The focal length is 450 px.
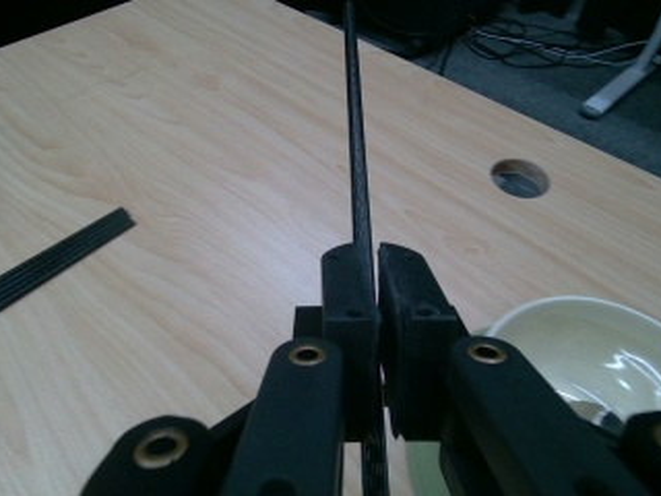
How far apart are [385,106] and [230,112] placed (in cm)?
15.4

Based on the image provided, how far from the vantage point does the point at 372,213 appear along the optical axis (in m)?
0.361

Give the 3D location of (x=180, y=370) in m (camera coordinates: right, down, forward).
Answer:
(-0.093, 0.076, 0.278)

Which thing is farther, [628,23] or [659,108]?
[628,23]

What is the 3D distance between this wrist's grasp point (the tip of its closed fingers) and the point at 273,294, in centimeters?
20.8

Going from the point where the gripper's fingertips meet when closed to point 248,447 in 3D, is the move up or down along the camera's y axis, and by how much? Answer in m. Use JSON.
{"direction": "down", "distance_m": 0.017}

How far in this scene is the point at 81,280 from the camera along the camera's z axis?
31.9 centimetres

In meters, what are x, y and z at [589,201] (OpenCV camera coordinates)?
(0.215, -0.039, 0.371)

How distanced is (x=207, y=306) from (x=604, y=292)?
27.8cm

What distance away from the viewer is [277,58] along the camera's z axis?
0.504m

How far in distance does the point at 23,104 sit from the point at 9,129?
0.040 metres

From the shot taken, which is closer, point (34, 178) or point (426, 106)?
point (34, 178)

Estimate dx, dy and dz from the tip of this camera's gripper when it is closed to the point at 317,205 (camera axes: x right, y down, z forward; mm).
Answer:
(-20, -41, 253)

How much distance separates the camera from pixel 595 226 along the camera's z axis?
13.94 inches

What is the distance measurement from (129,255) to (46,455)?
14.0 cm

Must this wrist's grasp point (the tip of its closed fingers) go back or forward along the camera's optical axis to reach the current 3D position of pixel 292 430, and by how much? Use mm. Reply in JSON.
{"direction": "back", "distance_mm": 58}

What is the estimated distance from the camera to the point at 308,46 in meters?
0.521

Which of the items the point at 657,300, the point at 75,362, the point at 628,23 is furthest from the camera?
the point at 628,23

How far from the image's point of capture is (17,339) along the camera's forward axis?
0.290 meters

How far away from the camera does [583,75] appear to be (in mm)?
1636

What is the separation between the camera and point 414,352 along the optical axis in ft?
0.245

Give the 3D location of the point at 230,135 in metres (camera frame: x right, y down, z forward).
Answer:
(-0.094, -0.106, 0.420)

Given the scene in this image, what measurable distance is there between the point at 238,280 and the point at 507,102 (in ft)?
4.855

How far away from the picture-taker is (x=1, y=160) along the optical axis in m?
0.399

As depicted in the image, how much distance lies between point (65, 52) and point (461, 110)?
449 millimetres

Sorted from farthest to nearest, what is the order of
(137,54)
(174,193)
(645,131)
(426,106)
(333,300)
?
(645,131) > (137,54) > (426,106) > (174,193) > (333,300)

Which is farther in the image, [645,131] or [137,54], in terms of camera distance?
[645,131]
